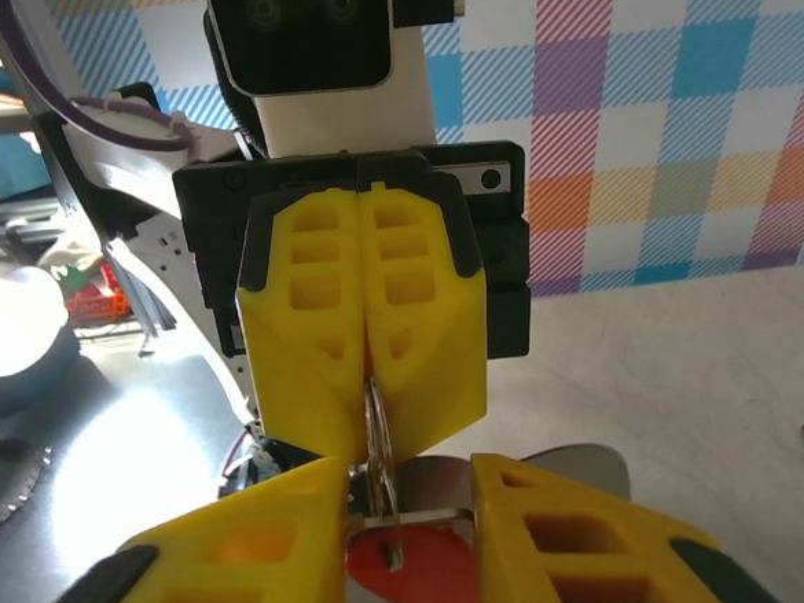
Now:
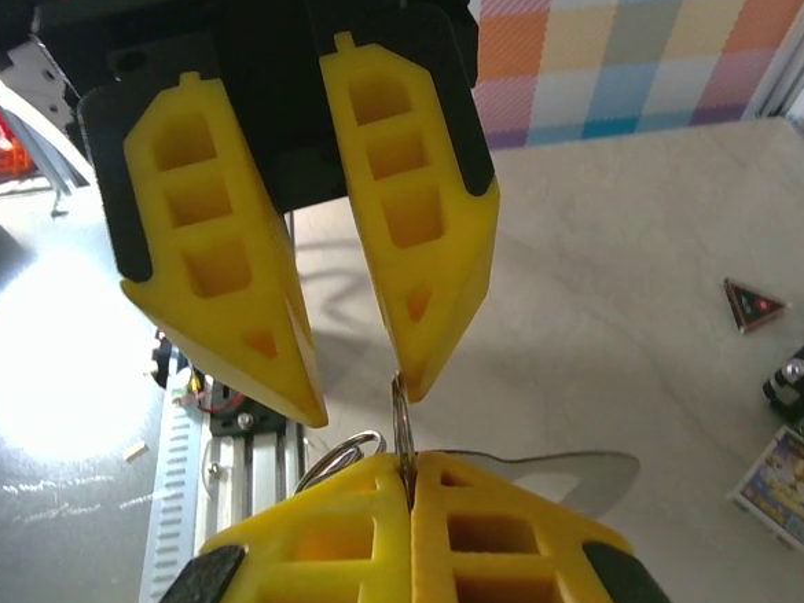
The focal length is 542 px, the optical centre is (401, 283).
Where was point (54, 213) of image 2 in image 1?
[141, 353]
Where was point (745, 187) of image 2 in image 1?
out of view
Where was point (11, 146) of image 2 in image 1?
[113, 294]
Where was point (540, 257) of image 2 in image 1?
[601, 401]
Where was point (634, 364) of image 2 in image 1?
[712, 518]
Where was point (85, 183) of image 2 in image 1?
[172, 326]
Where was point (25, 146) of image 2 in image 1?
[125, 294]
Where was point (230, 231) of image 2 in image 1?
moved
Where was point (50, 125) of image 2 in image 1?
[160, 278]
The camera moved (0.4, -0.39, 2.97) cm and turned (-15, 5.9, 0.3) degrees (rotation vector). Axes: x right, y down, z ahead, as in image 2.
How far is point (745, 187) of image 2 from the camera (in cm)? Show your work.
Match in image 1: out of view, so can't triangulate
Depth ≈ 68.9 cm
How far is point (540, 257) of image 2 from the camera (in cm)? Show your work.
Match in image 1: (601, 401)
Lens distortion: small
Without the rotation = (601, 401) rotated by (15, -5.9, -0.3) degrees = (536, 255)
Shift in x = 536 - 540 = -4 px, too small to triangulate
Depth ≈ 62.9 cm
